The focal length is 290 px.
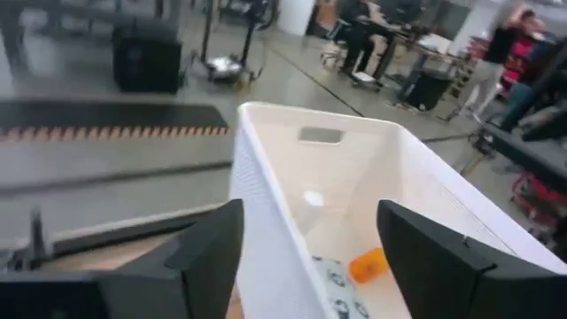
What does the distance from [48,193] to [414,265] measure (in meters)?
1.838

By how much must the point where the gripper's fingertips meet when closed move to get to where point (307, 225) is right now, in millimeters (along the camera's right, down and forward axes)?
(29, 93, 403)

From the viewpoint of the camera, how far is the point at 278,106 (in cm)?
38.3

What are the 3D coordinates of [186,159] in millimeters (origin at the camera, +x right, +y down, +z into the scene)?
(-672, -22, 1935)

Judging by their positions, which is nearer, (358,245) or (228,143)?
(358,245)

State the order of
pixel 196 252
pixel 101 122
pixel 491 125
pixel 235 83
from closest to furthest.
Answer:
pixel 196 252, pixel 491 125, pixel 101 122, pixel 235 83

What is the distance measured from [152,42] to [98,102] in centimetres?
62.5

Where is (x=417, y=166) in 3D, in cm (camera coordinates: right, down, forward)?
(21.9, 0.6, 47.6)

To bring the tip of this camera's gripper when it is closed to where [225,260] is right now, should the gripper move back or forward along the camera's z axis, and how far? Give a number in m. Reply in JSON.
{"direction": "back", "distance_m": 0.027}

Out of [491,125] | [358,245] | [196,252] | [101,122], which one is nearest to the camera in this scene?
[196,252]

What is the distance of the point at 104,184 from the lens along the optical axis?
1576 millimetres

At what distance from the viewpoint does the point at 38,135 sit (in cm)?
173.8

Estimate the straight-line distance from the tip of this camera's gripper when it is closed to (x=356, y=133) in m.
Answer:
0.404

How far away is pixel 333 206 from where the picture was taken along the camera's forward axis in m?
0.571

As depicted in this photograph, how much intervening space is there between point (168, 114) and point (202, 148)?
0.508 meters

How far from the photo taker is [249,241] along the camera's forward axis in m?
0.345

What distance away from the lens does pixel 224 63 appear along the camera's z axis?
3217 mm

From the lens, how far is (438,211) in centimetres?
44.5

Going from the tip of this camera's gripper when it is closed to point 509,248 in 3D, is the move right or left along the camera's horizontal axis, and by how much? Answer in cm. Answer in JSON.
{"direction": "right", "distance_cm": 28.0}

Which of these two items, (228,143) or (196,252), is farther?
(228,143)

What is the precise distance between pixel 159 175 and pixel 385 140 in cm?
155.3

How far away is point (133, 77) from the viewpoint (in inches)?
91.58

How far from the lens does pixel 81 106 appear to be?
2081mm

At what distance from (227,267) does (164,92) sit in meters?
2.701

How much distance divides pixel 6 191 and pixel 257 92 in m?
2.283

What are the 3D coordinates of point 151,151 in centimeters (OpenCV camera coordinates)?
(-89.2, -6.9, 190.2)

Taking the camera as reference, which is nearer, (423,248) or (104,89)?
(423,248)
